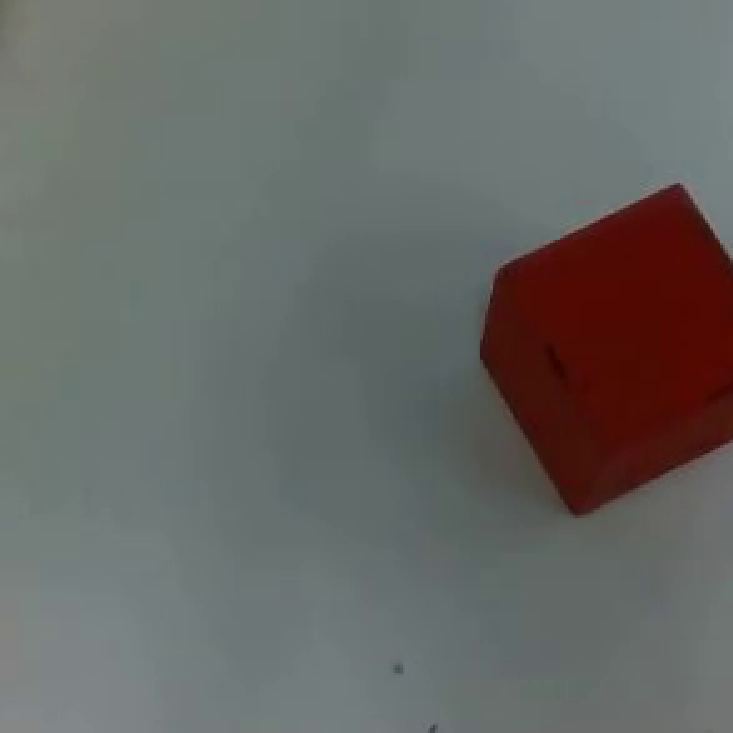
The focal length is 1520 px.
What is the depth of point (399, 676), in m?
0.368
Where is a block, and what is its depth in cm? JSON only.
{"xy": [636, 348], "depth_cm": 33.7}
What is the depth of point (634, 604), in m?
0.373
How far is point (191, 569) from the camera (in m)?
0.377
